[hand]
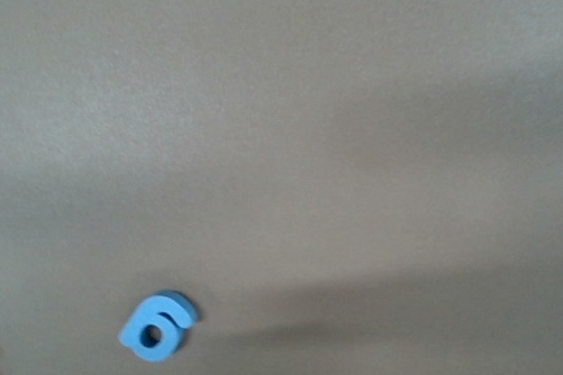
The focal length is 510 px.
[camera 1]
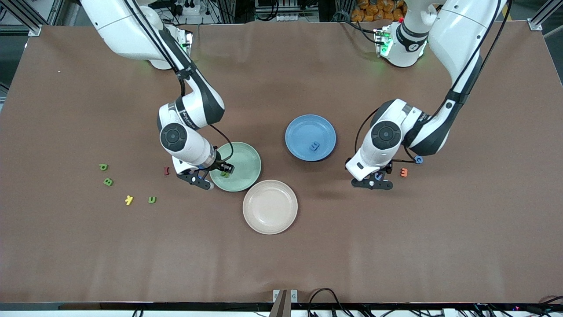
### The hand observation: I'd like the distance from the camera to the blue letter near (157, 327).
Estimated at 23.1 cm.

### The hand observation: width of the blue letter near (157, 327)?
About 2.5 cm across.

